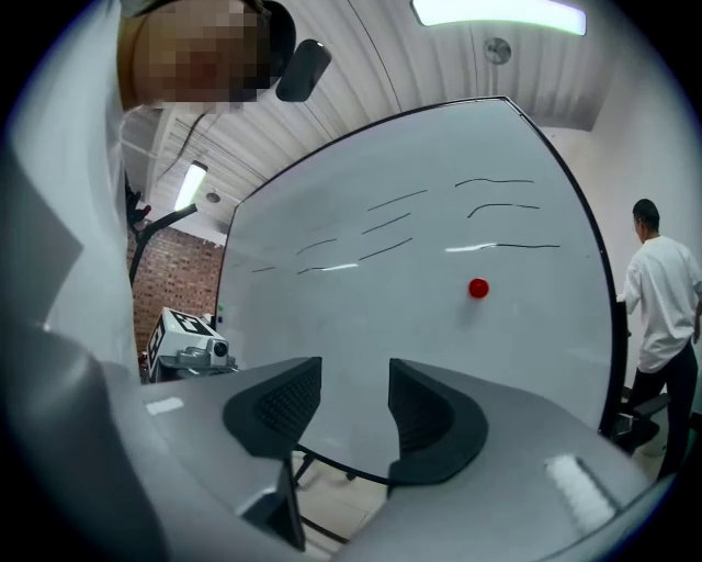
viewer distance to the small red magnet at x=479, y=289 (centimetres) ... 20
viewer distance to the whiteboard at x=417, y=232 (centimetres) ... 26
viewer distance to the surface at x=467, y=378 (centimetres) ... 6
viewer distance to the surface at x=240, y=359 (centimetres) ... 42
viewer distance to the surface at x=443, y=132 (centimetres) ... 28
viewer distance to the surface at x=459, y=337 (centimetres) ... 20
